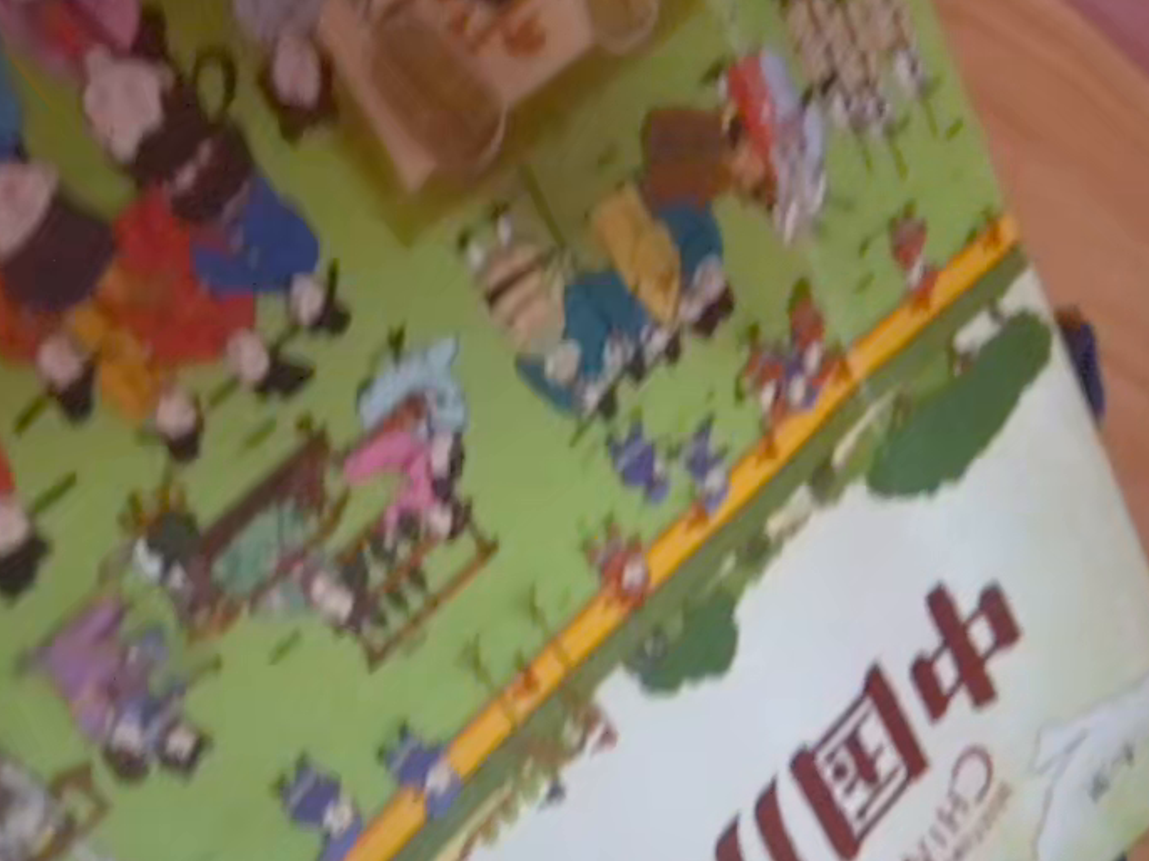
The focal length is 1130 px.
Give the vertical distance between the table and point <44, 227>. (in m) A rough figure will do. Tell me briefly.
Its height is 0.00 m.
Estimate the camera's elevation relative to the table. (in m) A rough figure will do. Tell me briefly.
The camera is at 0.12 m.
